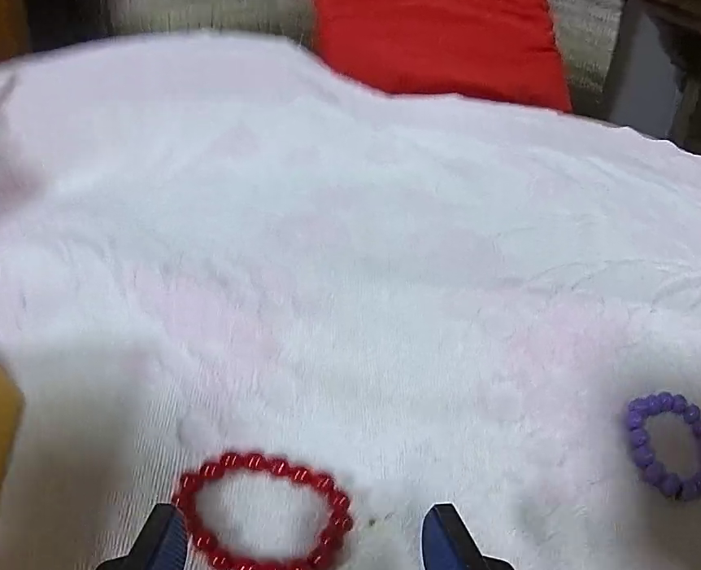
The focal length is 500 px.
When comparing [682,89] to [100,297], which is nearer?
[100,297]

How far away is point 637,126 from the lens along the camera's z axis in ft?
3.346

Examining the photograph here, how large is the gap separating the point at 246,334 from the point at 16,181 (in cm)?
36.5

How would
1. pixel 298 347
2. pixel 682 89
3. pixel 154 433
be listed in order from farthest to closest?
pixel 682 89
pixel 298 347
pixel 154 433

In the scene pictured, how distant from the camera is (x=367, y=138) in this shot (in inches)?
16.44

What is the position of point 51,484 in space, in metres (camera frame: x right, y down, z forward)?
(-0.121, 0.076, 0.164)

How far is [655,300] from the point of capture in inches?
10.58

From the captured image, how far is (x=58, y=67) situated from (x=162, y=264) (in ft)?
1.287

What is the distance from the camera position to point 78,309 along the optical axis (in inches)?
9.73

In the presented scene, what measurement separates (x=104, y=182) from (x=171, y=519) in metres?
0.393

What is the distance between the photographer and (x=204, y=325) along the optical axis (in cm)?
23.9

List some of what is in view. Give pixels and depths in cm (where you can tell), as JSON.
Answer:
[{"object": "white blanket", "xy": [383, 250], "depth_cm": 29.5}, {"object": "red bracelet", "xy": [263, 516]}]

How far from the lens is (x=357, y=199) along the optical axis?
0.348 meters

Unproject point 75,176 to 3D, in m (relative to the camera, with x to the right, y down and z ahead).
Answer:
(-0.262, -0.118, 0.431)

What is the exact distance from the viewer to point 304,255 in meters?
0.289

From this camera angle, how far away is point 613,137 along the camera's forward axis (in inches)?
21.87

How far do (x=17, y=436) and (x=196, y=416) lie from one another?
0.281ft

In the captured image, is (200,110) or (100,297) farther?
(200,110)
